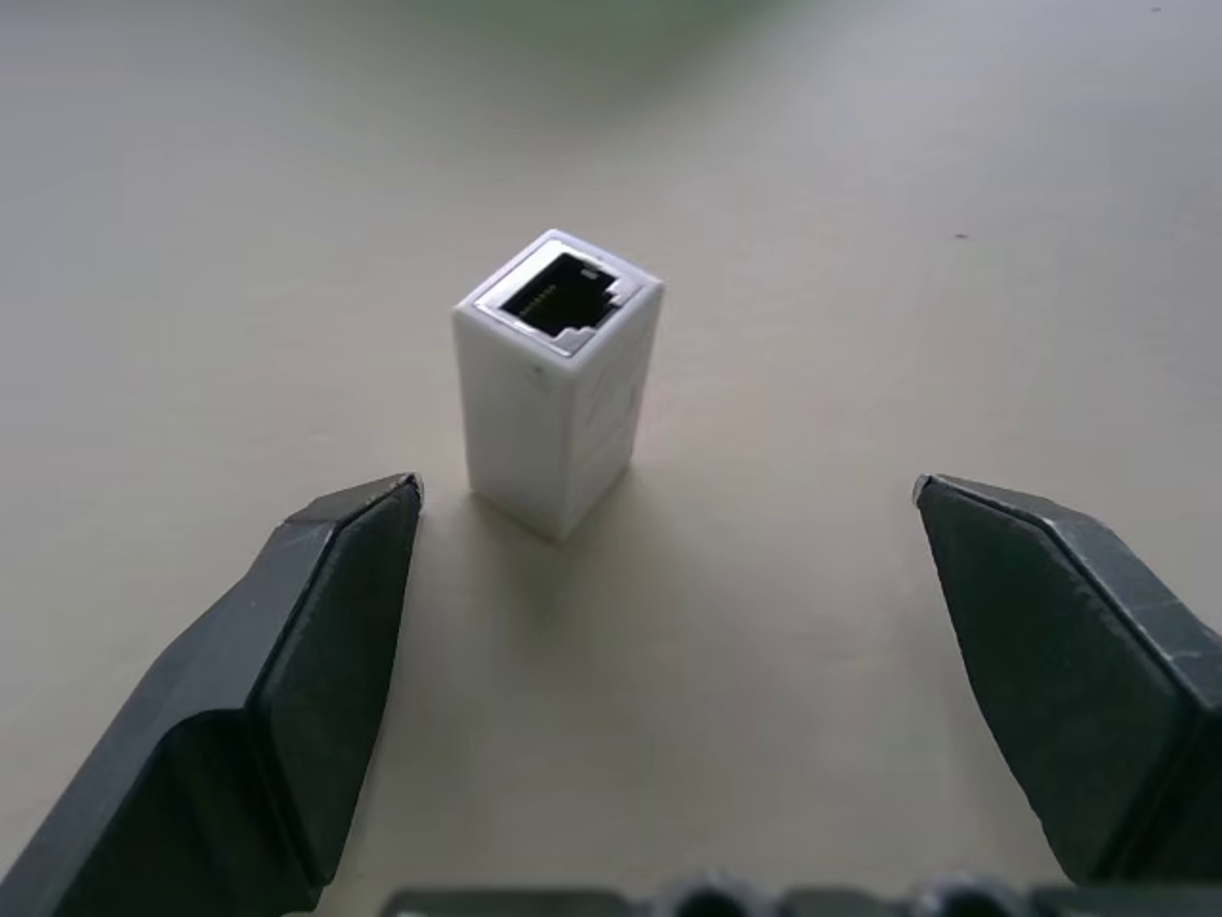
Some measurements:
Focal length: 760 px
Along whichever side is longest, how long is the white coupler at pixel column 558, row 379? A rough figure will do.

The longest measurement of the white coupler at pixel column 558, row 379 is around 4 centimeters.

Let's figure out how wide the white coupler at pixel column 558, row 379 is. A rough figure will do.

Measured across, the white coupler at pixel column 558, row 379 comes to 3 centimeters.

